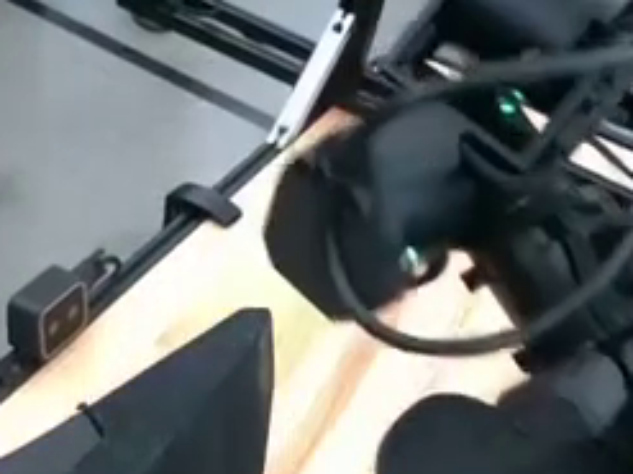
The 3D distance between the spot at pixel (572, 272) and the spot at pixel (295, 101) comes to 51.9 cm.
The 3D distance between the spot at pixel (531, 285) and the spot at pixel (600, 265) comes to 2.9 cm.
The 3D distance between the spot at pixel (219, 6) and the spot at pixel (301, 388) comes to 51.1 cm.
